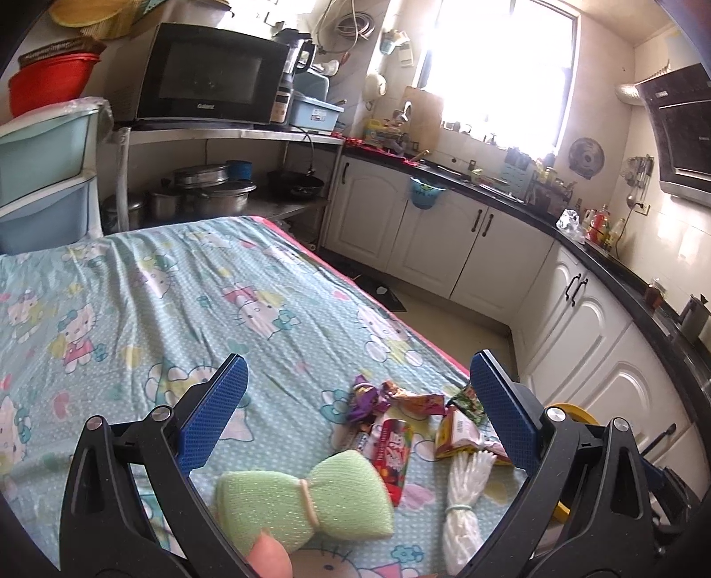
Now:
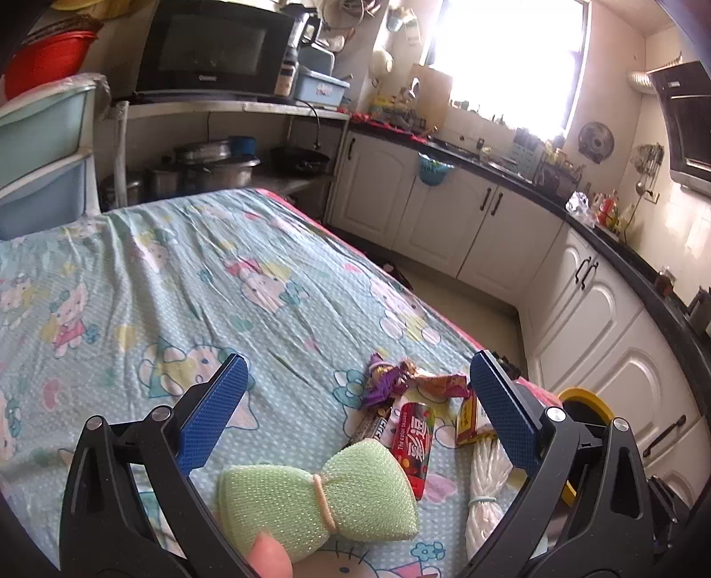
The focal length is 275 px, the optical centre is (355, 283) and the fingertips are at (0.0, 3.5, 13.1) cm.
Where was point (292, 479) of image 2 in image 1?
[281, 483]
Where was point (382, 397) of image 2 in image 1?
[363, 414]
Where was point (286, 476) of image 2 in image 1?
[277, 480]
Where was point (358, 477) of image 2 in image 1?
[339, 482]
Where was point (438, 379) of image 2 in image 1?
[417, 398]
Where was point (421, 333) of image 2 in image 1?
[405, 356]
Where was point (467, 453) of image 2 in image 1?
[445, 466]
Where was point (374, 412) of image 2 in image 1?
[357, 428]
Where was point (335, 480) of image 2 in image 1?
[318, 484]
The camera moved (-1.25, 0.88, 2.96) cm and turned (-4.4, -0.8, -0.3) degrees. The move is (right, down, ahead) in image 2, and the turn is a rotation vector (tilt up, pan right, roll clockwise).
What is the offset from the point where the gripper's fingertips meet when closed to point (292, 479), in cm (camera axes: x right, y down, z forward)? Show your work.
In image 1: (281, 483)
Lens distortion: too large to triangulate
Depth by eye ≈ 13.9 cm
Right of the camera ≈ -4.0 cm
Down from the camera ≈ 12.6 cm
Offset = (right, down, depth) − fingertips = (-4.0, 12.6, 13.9) − (0.0, 3.5, 13.1) = (-4.0, 9.1, 0.8) cm
Would closing now pinch that exact spot? no
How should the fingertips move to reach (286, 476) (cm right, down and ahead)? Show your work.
In image 1: (277, 480)
Lens distortion: too large to triangulate
Depth by eye ≈ 14.1 cm
Right of the camera ≈ -4.4 cm
Down from the camera ≈ 12.5 cm
Offset = (right, down, depth) − fingertips = (-4.4, 12.5, 14.1) − (0.0, 3.5, 13.1) = (-4.4, 9.0, 1.0) cm
Would closing now pinch that exact spot? no
